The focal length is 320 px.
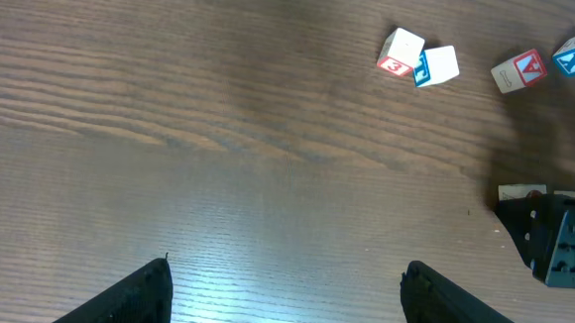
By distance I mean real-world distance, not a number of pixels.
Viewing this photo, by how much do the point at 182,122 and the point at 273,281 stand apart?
0.579ft

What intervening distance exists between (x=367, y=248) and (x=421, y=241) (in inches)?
2.30

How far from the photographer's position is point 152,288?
84 mm

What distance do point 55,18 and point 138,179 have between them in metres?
0.17

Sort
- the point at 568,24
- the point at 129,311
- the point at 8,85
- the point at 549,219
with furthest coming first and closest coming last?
the point at 568,24 > the point at 8,85 > the point at 549,219 > the point at 129,311

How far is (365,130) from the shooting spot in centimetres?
32.7

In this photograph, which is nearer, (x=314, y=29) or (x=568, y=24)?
(x=314, y=29)

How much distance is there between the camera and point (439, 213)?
0.33m

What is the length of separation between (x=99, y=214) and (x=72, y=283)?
0.220 ft

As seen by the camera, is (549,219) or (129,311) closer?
(129,311)

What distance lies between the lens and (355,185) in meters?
0.32

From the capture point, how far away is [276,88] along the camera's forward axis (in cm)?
31.9

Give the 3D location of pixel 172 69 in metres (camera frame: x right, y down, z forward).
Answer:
(-0.110, -0.088, 0.308)

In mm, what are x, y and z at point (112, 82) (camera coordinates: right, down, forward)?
(-165, -74, 302)

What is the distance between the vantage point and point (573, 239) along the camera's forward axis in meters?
0.24

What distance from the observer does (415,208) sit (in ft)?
1.08

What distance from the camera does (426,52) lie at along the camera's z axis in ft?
1.00

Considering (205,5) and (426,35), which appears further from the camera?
(426,35)

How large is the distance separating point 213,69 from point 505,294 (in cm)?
38.2

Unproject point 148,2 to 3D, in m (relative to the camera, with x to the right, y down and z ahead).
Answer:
(-0.134, -0.153, 0.308)

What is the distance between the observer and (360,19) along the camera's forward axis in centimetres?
33.1

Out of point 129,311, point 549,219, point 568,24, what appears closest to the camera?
point 129,311

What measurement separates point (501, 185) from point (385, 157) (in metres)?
0.13
